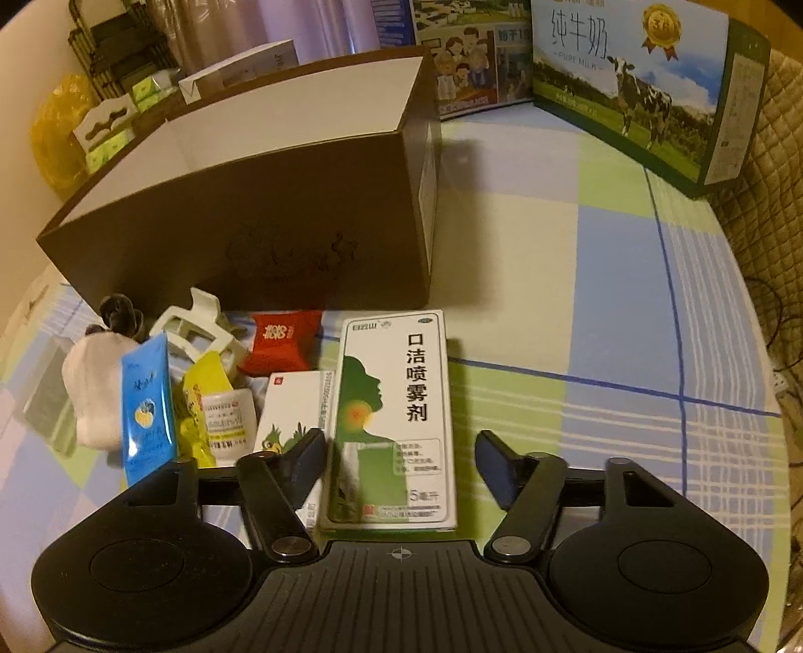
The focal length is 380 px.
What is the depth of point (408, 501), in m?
0.145
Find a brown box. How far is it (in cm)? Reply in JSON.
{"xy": [291, 189], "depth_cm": 17.2}
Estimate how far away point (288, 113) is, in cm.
35.5
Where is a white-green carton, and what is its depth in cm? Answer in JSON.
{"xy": [391, 456], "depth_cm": 15.9}
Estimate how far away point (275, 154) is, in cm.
15.5
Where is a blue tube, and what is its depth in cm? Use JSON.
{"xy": [149, 425], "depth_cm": 18.4}
